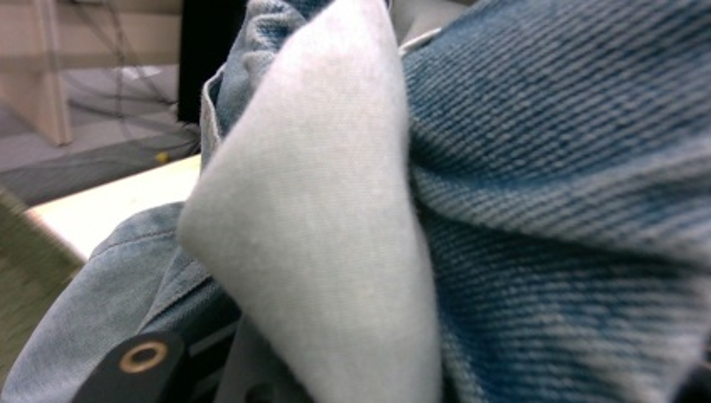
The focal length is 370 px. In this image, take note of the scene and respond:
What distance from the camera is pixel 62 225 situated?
1.492 ft

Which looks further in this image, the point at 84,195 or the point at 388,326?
the point at 84,195

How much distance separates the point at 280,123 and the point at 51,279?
17.71 inches

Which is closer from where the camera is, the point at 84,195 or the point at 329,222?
the point at 329,222

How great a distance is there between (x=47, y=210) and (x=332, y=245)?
56.3cm

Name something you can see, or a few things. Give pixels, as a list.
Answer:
- jeans (570, 209)

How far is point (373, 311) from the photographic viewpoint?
2.36 inches

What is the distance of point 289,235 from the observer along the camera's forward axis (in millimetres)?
60

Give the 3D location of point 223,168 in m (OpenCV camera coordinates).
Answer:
(-0.022, -0.005, 0.060)

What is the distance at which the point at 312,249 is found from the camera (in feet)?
0.196

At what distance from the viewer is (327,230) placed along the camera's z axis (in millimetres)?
60

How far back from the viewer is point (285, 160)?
0.198 ft

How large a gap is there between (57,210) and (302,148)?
1.828 feet

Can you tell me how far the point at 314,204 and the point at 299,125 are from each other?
14 millimetres

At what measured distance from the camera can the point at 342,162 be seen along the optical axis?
0.062 m

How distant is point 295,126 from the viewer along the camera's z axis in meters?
0.061

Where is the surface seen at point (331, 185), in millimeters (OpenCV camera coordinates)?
(-4, -3, 61)

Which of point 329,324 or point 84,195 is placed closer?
point 329,324
